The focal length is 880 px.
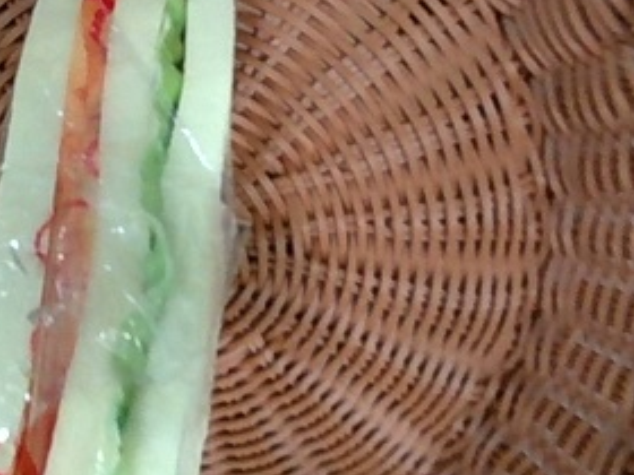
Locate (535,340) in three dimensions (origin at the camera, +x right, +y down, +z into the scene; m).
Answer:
(0.062, 0.030, 0.265)

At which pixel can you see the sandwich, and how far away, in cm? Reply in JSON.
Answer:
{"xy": [100, 308], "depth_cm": 17.8}

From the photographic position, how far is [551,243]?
257 mm

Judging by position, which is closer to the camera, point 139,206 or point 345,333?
point 139,206

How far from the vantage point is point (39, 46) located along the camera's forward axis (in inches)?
7.84

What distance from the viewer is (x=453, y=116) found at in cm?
24.5

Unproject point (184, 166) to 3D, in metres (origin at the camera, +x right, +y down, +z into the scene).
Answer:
(-0.030, -0.016, 0.196)

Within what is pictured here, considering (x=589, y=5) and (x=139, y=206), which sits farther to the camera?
(x=589, y=5)

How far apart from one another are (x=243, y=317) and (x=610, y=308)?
0.332ft

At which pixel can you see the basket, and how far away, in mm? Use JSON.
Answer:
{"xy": [542, 107], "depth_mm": 245}

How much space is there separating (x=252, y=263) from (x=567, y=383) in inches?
3.70

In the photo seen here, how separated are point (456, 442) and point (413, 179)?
0.280 feet

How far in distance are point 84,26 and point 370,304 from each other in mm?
116

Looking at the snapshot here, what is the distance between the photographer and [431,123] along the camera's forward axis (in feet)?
0.807

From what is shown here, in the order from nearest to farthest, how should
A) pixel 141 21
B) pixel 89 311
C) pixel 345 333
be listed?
pixel 89 311 < pixel 141 21 < pixel 345 333

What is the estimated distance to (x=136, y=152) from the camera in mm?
192

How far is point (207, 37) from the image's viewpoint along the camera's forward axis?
0.207m

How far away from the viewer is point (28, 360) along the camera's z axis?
173 millimetres

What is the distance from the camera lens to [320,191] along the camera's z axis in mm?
252
